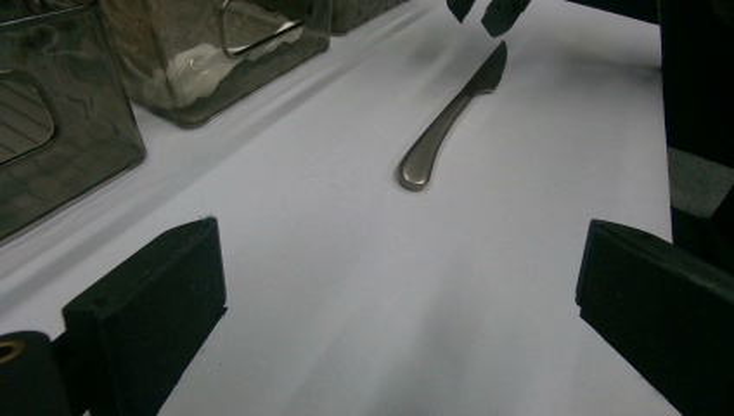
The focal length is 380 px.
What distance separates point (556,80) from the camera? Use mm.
322 millimetres
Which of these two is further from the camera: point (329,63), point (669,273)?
point (329,63)
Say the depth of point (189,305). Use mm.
73 millimetres
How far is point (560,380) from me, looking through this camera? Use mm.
146 millimetres
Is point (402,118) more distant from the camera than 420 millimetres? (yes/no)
no
